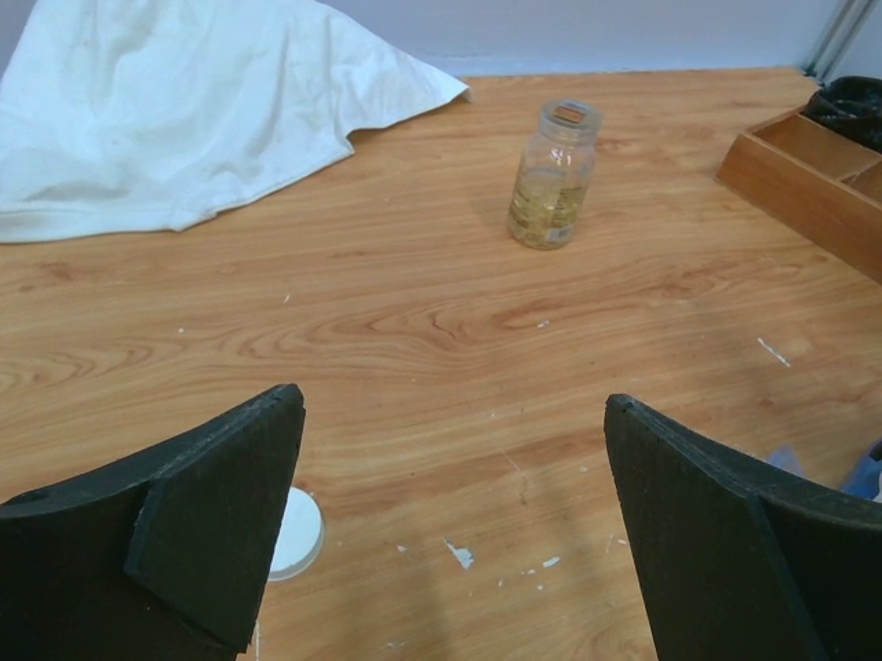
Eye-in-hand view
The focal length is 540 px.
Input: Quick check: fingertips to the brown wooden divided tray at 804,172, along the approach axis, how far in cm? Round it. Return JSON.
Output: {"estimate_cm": 30}
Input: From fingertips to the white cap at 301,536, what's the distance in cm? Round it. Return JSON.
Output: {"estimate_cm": 13}
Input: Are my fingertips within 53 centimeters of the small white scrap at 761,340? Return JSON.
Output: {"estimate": true}
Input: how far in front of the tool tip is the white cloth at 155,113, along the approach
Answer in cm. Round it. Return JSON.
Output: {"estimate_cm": 30}
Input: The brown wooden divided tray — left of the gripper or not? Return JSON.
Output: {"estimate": false}
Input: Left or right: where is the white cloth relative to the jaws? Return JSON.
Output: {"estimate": "left"}
